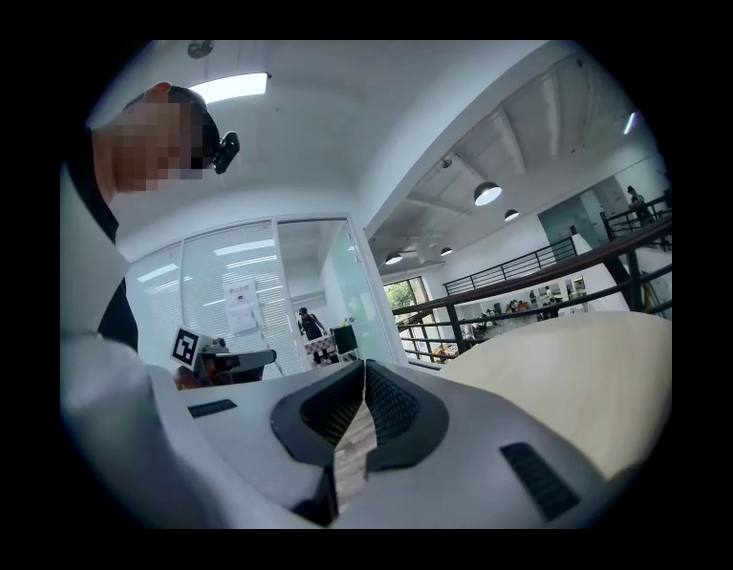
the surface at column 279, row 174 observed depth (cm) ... 151
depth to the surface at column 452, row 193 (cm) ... 365
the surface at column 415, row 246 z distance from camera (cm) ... 448
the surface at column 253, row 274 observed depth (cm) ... 117
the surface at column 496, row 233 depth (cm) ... 452
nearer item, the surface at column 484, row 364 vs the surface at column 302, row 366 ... surface at column 484, row 364
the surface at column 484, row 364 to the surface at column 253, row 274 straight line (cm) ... 177
